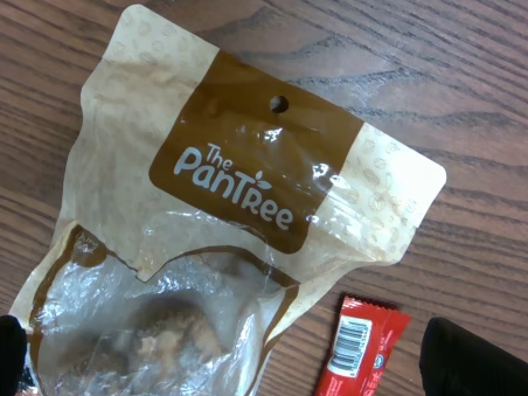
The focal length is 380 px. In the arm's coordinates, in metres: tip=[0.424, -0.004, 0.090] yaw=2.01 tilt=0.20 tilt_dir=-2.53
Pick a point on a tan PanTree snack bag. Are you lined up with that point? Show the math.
Tan PanTree snack bag: at (242, 193)
Going straight down, the gripper lands at: (221, 243)
Error right in the picture ~ 0.008 m
Error up in the picture ~ 0.022 m
Picture right, in the arm's axes = (cos(yaw), sin(yaw)) = (cos(2.01), sin(2.01)) = (-0.425, 0.905)
Picture up, in the arm's axes = (-sin(yaw), cos(yaw)) = (-0.905, -0.425)
Move = error right * picture right + error up * picture up = 0.008 * (-0.425, 0.905) + 0.022 * (-0.905, -0.425) = (-0.023, -0.002) m
New position = tip + move = (0.424, -0.004) + (-0.023, -0.002) = (0.401, -0.006) m
Distance to move = sqrt((-0.023)**2 + (-0.002)**2) = 0.023 m
Lined up (within 0.02 m)? 0.023 >= 0.02, so no
